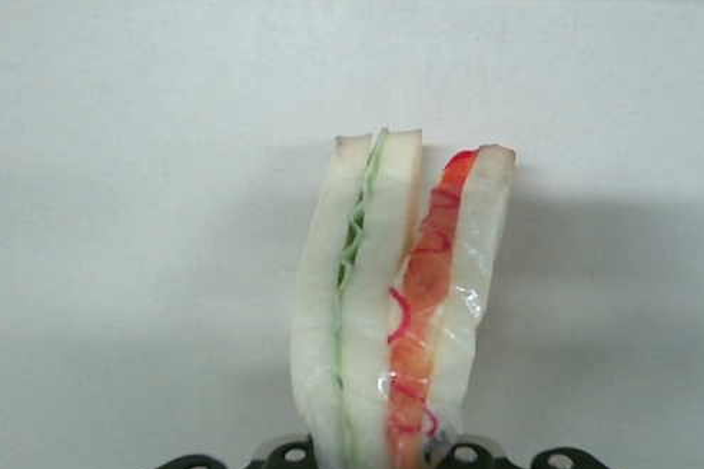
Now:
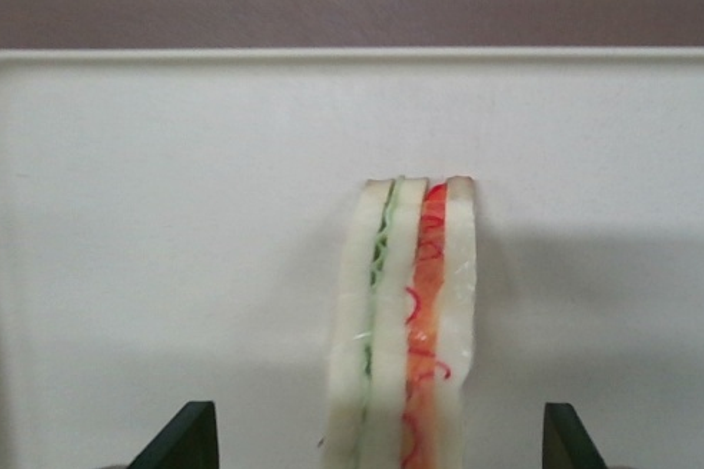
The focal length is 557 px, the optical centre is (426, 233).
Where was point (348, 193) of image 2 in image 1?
[326, 137]
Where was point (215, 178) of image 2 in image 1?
[164, 114]
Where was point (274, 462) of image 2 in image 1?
[237, 451]
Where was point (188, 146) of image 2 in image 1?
[130, 74]
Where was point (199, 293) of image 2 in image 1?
[147, 254]
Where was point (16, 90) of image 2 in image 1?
out of view
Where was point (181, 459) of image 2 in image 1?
on the gripper
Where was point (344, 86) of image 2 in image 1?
[322, 4]
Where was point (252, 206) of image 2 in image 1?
[210, 150]
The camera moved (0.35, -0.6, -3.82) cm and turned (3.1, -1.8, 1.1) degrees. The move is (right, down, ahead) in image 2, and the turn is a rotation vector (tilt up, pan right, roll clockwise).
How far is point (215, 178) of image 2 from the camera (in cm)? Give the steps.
In image 1: (164, 114)
Lens distortion: small
Corrected for the turn = (164, 114) rotated by (-3.1, 1.8, -1.1) degrees = (186, 151)
Disparity in x = 186 - 215 = -29 px
Pixels from centre = 186 - 426 = -240 px
Depth = (focal length · move right - pixels from centre · move ahead) / disparity = (557 · 0.35 - (-240) · (-3.82)) / (-29) = (194.95 - 916.8) / (-29) = -721.85 / (-29) = 24.9 cm
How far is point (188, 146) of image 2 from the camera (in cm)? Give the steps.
In image 1: (130, 74)
Lens distortion: small
Corrected for the turn = (130, 74) rotated by (-3.1, 1.8, -1.1) degrees = (153, 114)
Disparity in x = 153 - 188 = -35 px
Pixels from centre = 153 - 426 = -273 px
Depth = (focal length · move right - pixels from centre · move ahead) / disparity = (557 · 0.35 - (-273) · (-3.82)) / (-35) = (194.95 - 1042.86) / (-35) = -847.91 / (-35) = 24.2 cm
